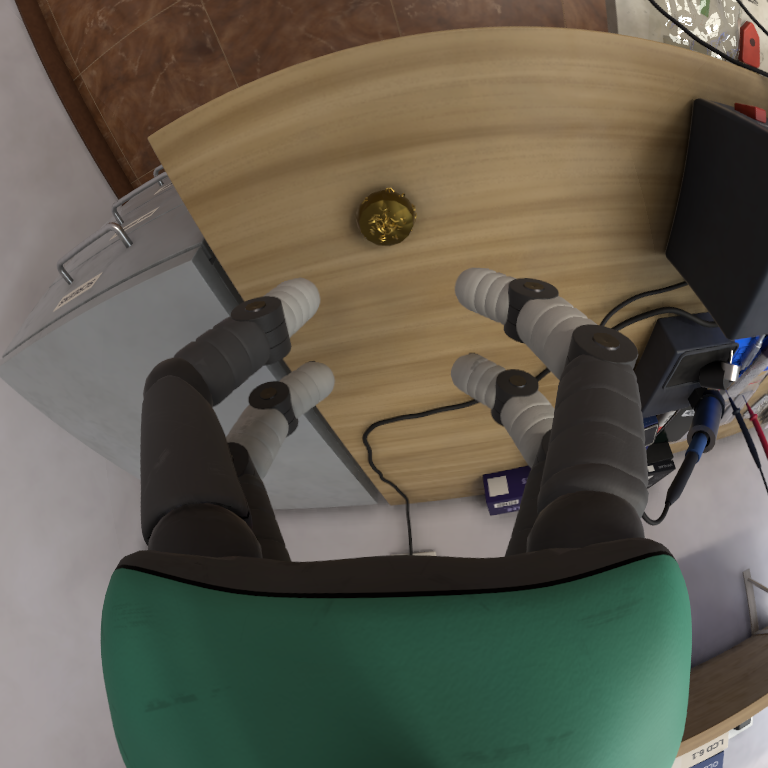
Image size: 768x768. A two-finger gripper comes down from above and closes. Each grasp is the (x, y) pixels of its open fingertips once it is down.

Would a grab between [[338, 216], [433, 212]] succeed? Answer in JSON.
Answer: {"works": true}

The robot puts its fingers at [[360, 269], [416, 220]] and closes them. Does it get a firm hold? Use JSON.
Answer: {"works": false, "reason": "finger_hits_object"}

